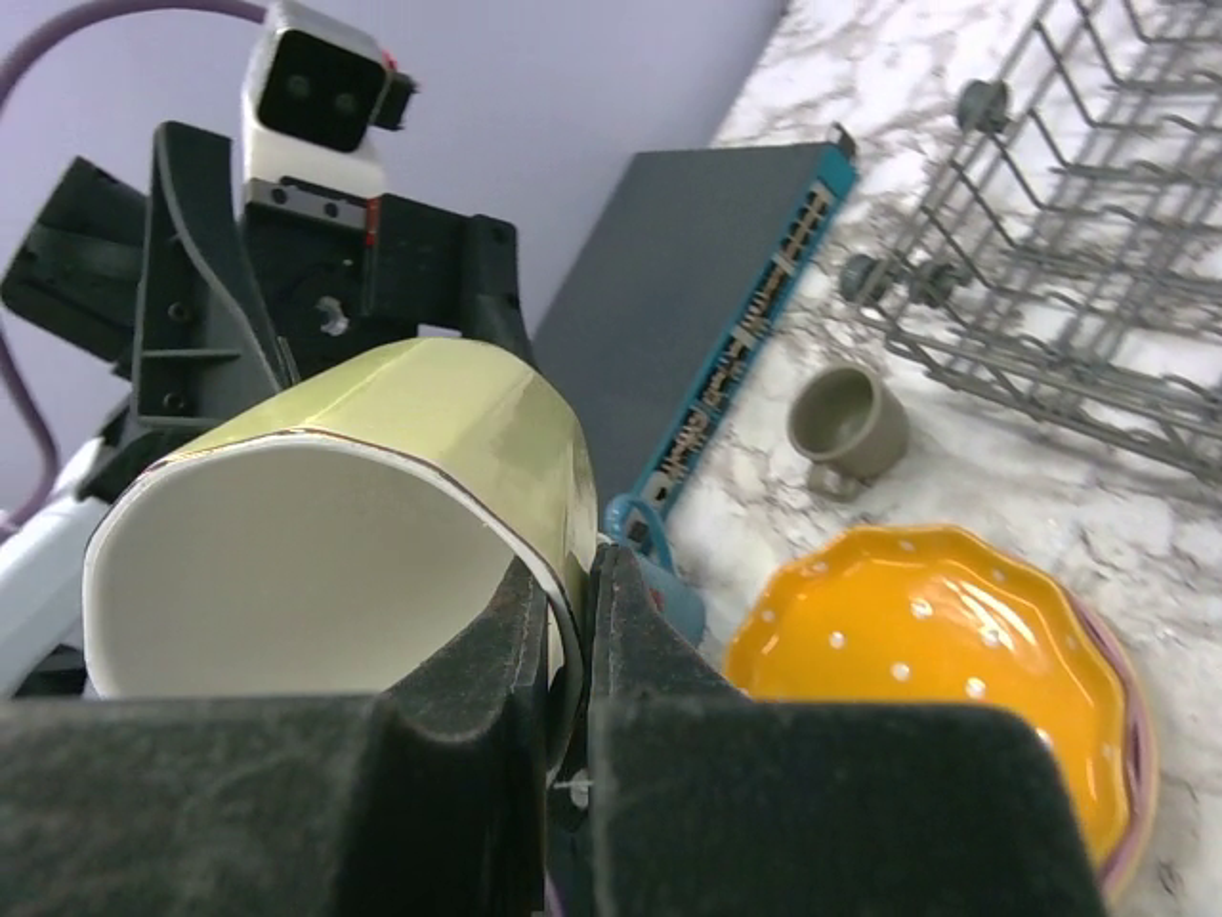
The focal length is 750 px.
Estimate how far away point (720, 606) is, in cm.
54.3
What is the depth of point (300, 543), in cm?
15.4
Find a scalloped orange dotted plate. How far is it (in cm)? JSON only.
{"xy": [892, 616], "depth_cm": 38.8}
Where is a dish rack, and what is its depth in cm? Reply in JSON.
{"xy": [1051, 277], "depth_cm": 45.0}
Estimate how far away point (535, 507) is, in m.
0.128
